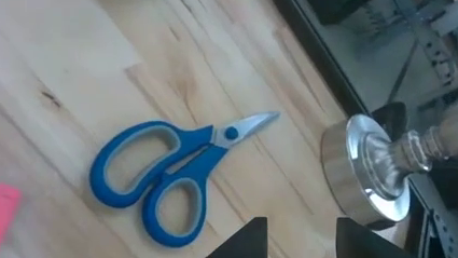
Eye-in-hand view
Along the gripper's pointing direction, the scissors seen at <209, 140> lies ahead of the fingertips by 14.5 cm.
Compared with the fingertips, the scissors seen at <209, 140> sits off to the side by 5.3 cm to the left.
